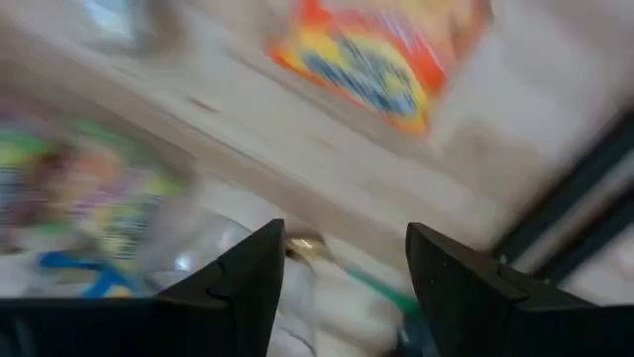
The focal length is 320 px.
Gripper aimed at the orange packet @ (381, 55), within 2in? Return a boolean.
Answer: False
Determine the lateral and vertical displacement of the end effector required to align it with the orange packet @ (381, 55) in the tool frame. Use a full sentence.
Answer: The alignment correction needed for the orange packet @ (381, 55) in the gripper's frame is 38mm right and 59mm up.
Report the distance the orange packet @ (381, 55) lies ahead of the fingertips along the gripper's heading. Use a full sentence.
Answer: Along the gripper's pointing direction, the orange packet @ (381, 55) lies ahead of the fingertips by 168mm.
